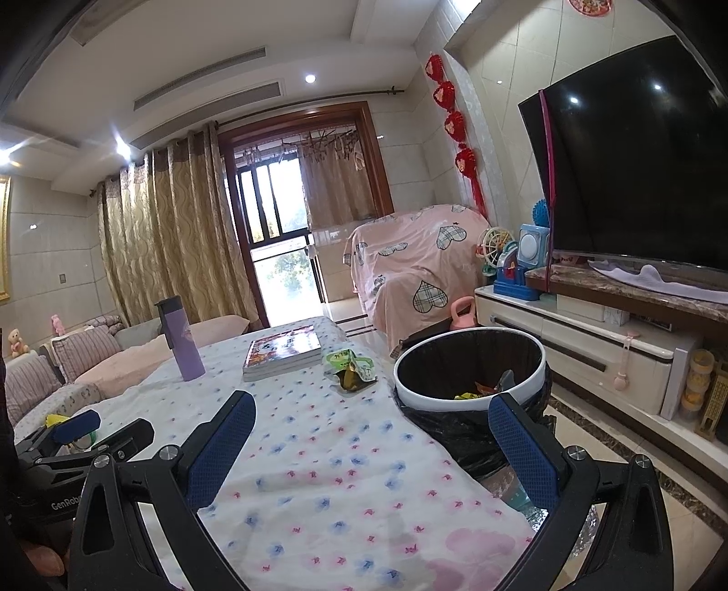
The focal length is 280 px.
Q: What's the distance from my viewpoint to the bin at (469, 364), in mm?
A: 433mm
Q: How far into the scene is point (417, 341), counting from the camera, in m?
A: 1.724m
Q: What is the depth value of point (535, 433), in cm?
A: 7.1cm
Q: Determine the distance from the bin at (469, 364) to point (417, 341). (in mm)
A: 1301mm
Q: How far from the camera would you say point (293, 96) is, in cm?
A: 195.2cm
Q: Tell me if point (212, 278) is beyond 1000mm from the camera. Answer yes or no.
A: yes
